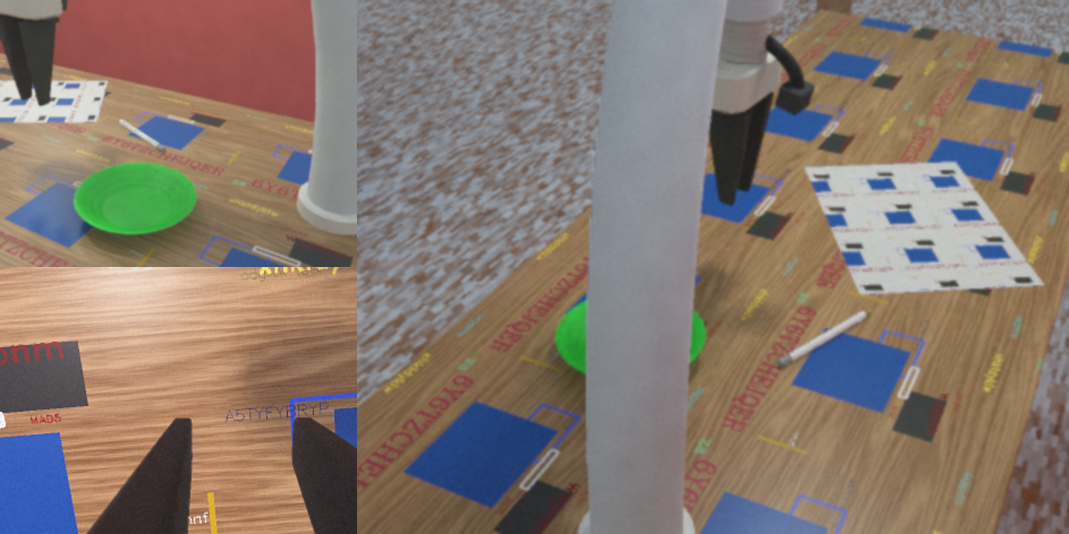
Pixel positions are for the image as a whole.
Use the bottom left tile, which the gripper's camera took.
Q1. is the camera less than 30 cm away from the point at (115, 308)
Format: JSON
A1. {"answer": true}

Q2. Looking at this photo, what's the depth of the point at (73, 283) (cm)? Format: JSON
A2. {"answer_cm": 20.1}

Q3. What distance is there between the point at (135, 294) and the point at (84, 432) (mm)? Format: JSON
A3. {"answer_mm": 82}

